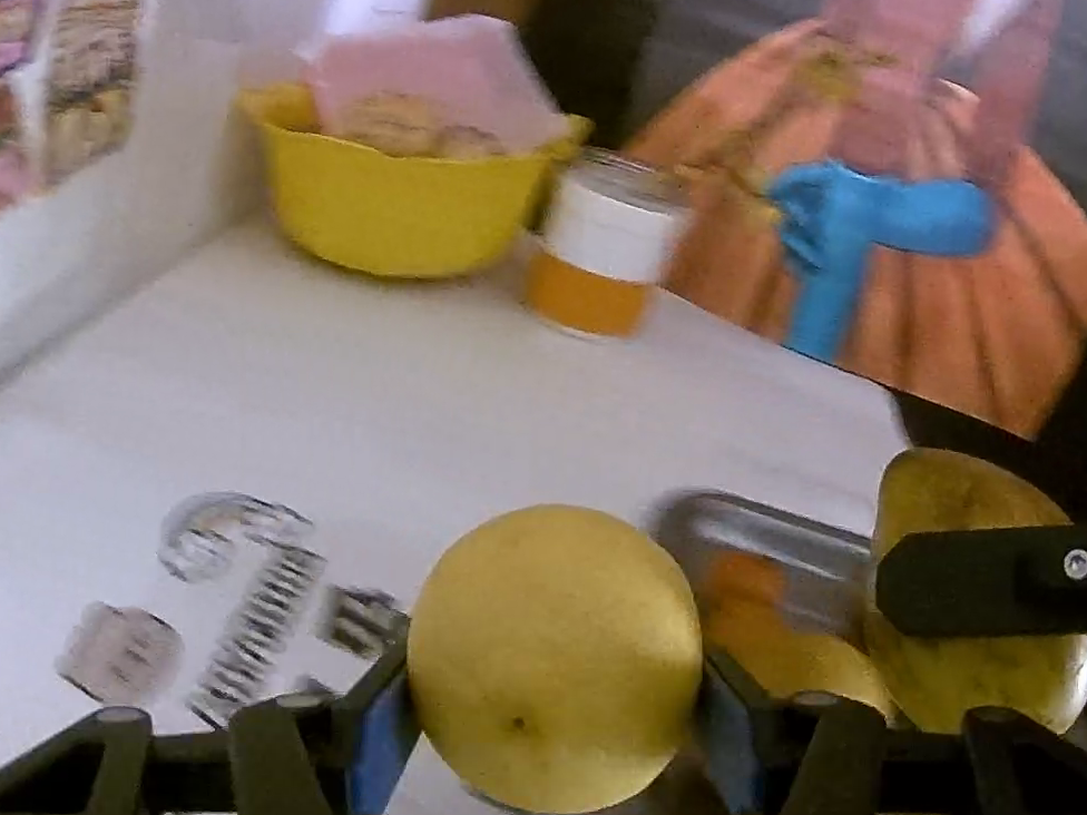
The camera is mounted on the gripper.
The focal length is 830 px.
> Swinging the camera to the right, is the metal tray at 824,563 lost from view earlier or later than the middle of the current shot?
Later.
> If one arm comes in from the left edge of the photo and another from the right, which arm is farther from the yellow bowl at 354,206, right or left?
Right.
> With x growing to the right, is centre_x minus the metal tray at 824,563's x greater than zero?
No.
